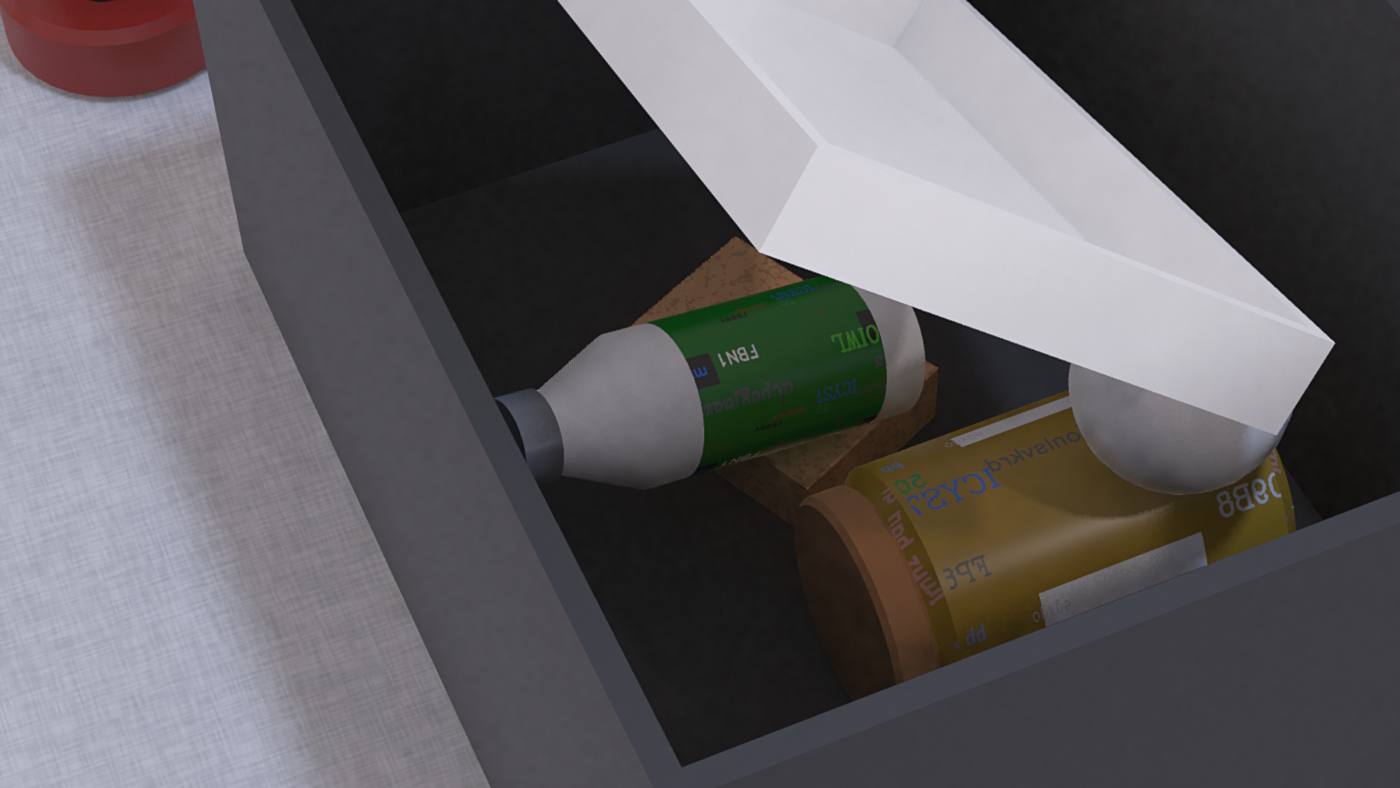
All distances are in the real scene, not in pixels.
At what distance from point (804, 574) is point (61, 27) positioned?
0.368 metres

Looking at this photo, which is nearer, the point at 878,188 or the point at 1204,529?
the point at 878,188

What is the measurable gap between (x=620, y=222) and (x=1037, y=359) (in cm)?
16.1

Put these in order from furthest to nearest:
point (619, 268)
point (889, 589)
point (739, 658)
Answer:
point (619, 268) → point (739, 658) → point (889, 589)

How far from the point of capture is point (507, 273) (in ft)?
3.556

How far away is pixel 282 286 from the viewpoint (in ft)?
3.364

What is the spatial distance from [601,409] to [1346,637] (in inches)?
10.00

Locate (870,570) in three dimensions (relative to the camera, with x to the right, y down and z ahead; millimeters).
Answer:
(51, 53, 901)

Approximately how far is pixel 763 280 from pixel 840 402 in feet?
0.313

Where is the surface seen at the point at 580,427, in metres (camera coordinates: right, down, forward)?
(-0.037, 0.010, 0.925)

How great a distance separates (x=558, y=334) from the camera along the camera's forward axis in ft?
3.497

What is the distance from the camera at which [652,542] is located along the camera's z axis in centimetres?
100.8

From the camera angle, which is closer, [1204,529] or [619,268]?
[1204,529]

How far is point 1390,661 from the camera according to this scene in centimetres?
79.7

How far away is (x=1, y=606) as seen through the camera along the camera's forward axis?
3.281 feet

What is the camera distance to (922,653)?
904 millimetres

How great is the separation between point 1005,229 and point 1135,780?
151mm

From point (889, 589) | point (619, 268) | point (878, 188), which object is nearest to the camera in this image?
point (878, 188)

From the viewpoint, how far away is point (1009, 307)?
2.507ft

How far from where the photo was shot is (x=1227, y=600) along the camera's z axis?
2.407 ft

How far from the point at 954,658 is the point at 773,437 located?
98 millimetres

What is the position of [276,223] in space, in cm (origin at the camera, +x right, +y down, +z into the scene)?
(-13.9, -5.6, 98.7)
